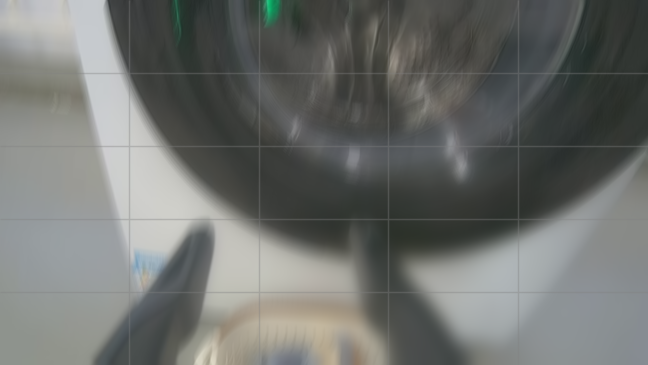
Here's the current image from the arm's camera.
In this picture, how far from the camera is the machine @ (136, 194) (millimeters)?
About 393 mm.

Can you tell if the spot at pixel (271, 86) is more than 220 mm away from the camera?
Yes.

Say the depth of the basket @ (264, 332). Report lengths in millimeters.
About 440 mm.

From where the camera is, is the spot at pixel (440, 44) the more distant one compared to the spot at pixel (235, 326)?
No.

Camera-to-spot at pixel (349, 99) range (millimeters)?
About 376 mm.

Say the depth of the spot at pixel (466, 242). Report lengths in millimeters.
About 381 mm.

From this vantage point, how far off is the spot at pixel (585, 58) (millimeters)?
About 293 mm.

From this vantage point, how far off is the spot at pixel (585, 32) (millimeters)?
About 283 mm.

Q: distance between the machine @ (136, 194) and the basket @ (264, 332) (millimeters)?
About 229 mm.

